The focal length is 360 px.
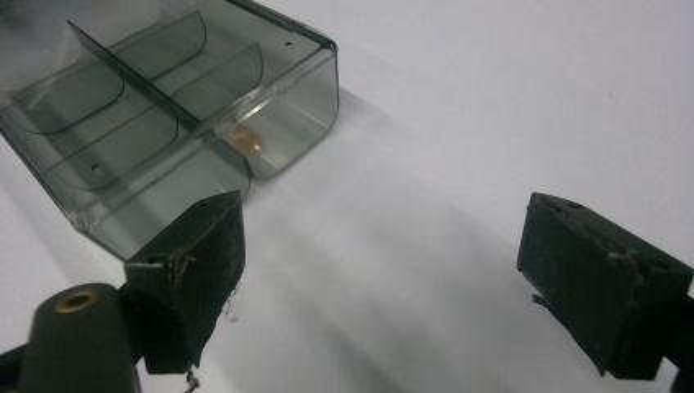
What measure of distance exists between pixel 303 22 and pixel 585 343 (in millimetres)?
257

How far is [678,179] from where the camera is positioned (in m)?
0.168

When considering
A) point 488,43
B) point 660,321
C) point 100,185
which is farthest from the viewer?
point 488,43

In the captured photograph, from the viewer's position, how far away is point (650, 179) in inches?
6.63

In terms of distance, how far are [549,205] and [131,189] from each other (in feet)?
0.585

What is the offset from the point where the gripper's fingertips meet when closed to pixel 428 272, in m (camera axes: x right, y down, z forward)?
(0.025, 0.025, 0.033)

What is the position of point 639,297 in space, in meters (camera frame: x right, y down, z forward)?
(0.051, 0.018, 0.062)

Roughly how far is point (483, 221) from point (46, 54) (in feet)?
1.007

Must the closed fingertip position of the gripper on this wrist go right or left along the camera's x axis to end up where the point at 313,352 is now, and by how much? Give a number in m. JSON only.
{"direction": "left", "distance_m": 0.021}

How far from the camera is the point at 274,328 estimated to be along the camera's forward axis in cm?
13.5

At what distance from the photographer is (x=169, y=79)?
0.224m

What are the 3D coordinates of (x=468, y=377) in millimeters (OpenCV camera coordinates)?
(43, 63, 123)

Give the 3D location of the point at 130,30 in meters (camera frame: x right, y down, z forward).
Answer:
(-0.161, -0.123, 0.262)

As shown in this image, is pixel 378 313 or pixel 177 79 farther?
pixel 177 79

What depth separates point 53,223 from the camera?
0.167m

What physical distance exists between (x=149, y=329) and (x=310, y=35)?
0.465ft

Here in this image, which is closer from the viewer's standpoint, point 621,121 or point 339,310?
point 339,310

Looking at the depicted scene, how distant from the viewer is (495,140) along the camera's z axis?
18.6 cm

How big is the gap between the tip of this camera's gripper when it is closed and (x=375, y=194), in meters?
0.057

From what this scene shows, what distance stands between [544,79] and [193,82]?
8.43 inches

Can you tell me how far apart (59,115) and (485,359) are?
0.244 meters

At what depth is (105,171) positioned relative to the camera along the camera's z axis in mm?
182

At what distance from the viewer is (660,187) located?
0.542 ft

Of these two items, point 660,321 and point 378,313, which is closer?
point 660,321

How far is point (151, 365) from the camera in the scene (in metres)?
0.068

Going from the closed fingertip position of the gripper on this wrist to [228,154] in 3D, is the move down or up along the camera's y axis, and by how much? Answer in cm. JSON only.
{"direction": "up", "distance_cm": 2.8}

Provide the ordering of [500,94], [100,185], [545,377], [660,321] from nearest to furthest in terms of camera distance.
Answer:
[660,321]
[545,377]
[100,185]
[500,94]
